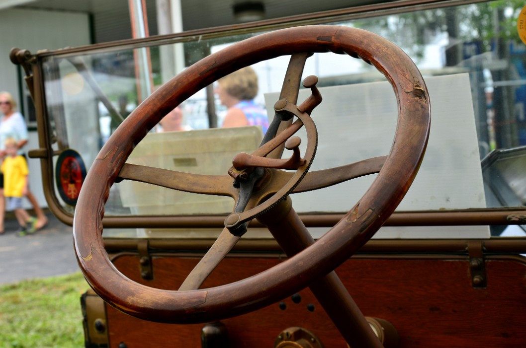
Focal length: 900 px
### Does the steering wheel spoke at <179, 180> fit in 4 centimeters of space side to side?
yes

